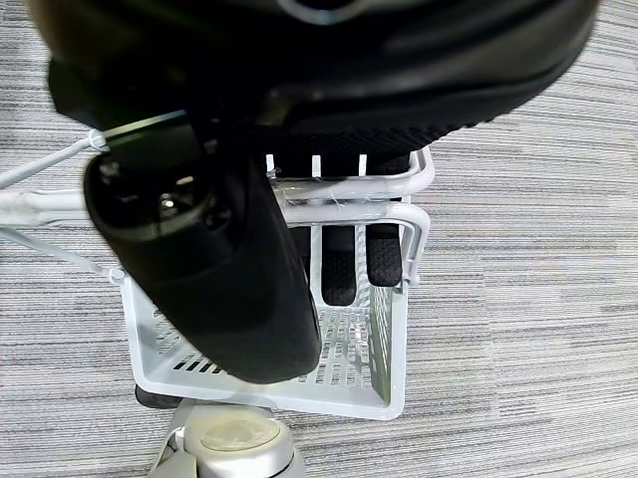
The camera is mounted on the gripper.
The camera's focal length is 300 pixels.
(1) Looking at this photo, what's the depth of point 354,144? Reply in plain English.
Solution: That's 2.7 in.
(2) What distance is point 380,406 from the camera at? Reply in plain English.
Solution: 10.6 in from the camera.
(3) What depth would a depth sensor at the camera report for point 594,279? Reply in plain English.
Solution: That's 27.9 in.
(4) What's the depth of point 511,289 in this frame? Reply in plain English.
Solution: Approximately 26.4 in.
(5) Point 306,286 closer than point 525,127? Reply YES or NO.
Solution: YES
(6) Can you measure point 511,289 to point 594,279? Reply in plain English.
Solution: I get 8.8 in.
